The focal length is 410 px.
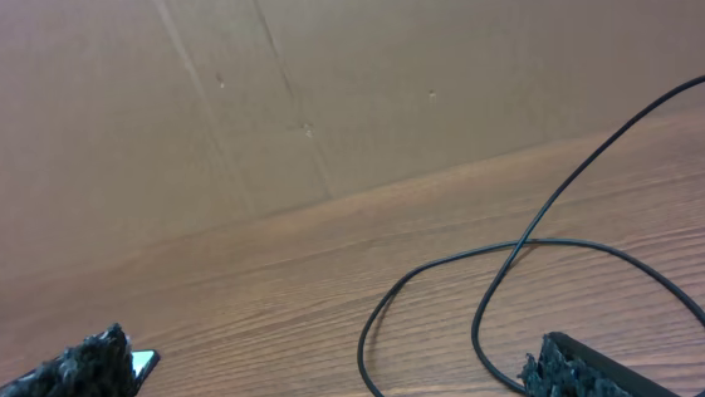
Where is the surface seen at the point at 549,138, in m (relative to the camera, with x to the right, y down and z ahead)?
(0.280, -0.085, 0.584)

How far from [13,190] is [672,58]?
1.08m

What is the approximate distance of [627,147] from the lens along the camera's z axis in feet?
1.65

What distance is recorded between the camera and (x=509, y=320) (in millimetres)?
329

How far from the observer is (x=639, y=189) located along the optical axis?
0.42m

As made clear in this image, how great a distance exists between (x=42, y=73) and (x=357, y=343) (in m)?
0.66

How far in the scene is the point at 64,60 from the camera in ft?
2.05

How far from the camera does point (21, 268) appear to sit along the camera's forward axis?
0.83 metres

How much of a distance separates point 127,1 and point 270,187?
0.34 metres

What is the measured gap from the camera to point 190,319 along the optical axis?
1.588 feet

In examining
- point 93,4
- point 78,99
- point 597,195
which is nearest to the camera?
point 597,195

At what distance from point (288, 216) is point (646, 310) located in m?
0.48

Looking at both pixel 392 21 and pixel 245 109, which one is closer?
pixel 392 21

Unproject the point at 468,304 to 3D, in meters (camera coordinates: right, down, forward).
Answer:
(0.102, 0.094, 0.361)

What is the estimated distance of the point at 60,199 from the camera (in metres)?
0.74

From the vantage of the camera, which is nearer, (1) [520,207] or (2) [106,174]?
(1) [520,207]

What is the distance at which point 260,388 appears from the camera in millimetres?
351

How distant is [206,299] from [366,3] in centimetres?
43.8

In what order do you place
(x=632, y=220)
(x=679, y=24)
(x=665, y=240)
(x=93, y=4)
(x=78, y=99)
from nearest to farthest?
(x=665, y=240) → (x=632, y=220) → (x=679, y=24) → (x=93, y=4) → (x=78, y=99)

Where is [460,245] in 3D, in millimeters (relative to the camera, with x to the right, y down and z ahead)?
(116, 50, 439)

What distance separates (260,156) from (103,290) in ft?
1.10

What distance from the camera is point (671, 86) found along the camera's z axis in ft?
1.76
